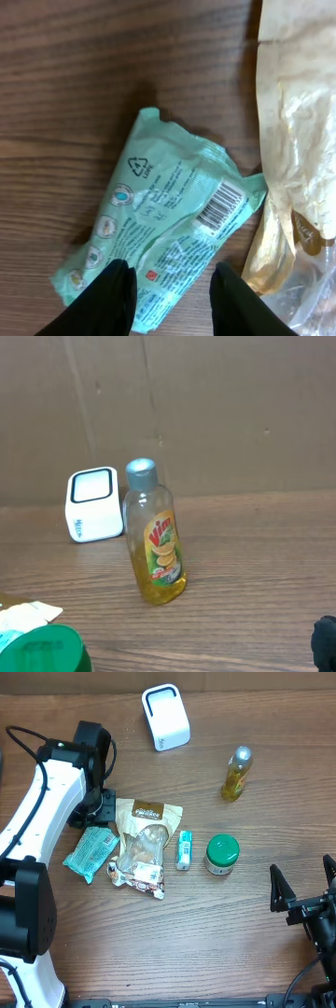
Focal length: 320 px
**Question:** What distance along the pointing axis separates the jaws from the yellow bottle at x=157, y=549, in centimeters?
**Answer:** 22.5

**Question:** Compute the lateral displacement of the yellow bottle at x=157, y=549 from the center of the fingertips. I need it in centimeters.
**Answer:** 0.4 to the left

